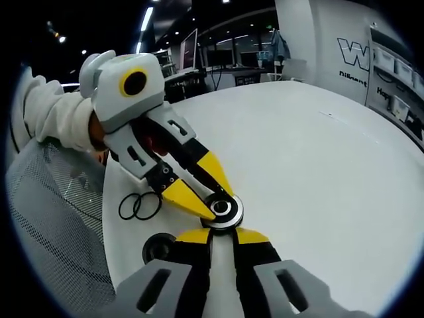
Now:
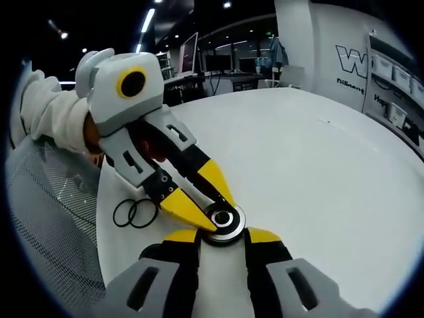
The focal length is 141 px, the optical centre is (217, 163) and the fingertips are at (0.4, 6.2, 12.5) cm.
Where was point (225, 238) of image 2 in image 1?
[223, 226]
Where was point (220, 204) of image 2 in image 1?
[219, 194]
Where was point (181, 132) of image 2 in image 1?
[181, 127]
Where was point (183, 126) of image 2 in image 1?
[183, 121]
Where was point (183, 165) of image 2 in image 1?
[184, 158]
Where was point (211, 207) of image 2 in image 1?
[210, 197]
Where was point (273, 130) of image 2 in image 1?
[274, 123]
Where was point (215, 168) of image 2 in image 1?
[214, 160]
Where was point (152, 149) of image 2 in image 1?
[154, 144]
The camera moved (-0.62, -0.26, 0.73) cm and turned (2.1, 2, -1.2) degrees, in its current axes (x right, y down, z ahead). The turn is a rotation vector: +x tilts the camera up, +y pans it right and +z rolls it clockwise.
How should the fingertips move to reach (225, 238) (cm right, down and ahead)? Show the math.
In image 1: (223, 226)
Lens distortion: small
Without the rotation = (223, 226) rotated by (-2.1, -2, 1.2) degrees = (217, 232)
Disparity in x = 217 - 225 = -8 px, too small to triangulate
Depth by eye ≈ 10.9 cm
Right of the camera ≈ 0.7 cm
Down from the camera ≈ 6.5 cm
From the fingertips = (right, down, depth) - fingertips = (0.7, 6.5, 10.9) - (0.4, 6.2, 12.5) = (0.3, 0.3, -1.6) cm
Would closing now pinch that exact spot? yes
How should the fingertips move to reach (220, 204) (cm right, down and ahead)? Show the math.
In image 1: (219, 194)
Lens distortion: small
Without the rotation = (219, 194) rotated by (-2.1, -2, 1.2) degrees = (213, 199)
Disparity in x = 213 - 220 = -7 px, too small to triangulate
Depth by eye ≈ 13.2 cm
Right of the camera ≈ 0.3 cm
Down from the camera ≈ 4.0 cm
From the fingertips = (right, down, depth) - fingertips = (0.3, 4.0, 13.2) - (0.4, 6.2, 12.5) = (-0.1, -2.2, 0.7) cm
Would closing now pinch that exact spot? no
